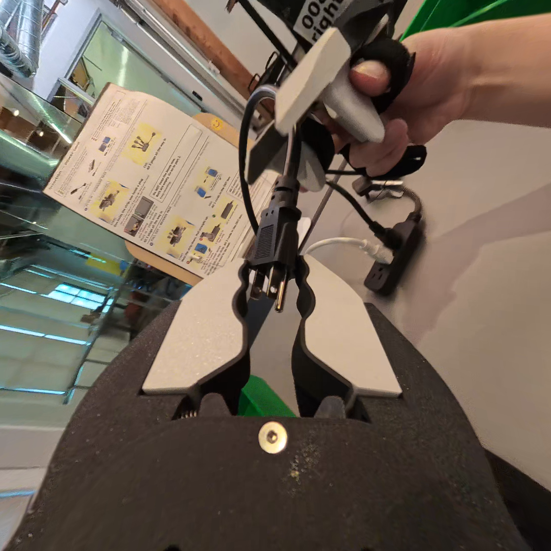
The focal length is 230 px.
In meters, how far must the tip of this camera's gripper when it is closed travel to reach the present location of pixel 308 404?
0.325

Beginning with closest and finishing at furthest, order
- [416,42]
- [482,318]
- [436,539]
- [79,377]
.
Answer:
1. [436,539]
2. [416,42]
3. [482,318]
4. [79,377]

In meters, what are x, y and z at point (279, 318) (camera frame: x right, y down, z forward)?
(0.008, 0.098, 0.532)

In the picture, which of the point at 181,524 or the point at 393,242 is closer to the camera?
the point at 181,524

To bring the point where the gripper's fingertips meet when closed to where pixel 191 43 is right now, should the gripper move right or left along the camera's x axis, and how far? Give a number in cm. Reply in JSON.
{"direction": "left", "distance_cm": 86.0}

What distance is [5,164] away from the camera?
10.878ft

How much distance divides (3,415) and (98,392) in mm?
3767

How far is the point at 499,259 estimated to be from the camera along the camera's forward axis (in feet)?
0.901

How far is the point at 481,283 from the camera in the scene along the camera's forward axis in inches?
10.95

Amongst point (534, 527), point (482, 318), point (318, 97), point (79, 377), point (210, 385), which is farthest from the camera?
point (79, 377)

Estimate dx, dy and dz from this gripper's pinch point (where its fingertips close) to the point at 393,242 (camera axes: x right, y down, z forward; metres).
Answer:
(0.177, -0.041, 0.201)

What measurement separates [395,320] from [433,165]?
0.278 meters

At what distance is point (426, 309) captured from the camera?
0.312 m

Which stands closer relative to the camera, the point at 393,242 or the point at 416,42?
the point at 416,42

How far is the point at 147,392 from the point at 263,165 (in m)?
0.141

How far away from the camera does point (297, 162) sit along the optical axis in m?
0.132

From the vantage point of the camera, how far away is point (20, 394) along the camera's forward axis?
2997 millimetres

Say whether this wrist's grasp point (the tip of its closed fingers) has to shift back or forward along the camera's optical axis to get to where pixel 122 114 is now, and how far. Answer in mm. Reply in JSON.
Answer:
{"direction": "forward", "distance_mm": 339}

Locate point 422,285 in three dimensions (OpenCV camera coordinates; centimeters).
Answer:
(20.8, 1.4, 32.9)

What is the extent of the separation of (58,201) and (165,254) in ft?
0.816

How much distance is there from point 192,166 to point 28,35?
11.542 ft

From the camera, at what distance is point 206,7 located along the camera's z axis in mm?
3589

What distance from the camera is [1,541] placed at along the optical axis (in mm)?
1807

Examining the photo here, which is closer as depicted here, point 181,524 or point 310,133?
point 181,524

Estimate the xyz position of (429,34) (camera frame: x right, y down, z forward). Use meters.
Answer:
(0.103, -0.162, 0.155)

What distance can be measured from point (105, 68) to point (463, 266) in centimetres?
527.9

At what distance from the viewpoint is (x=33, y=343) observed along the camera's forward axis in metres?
3.865
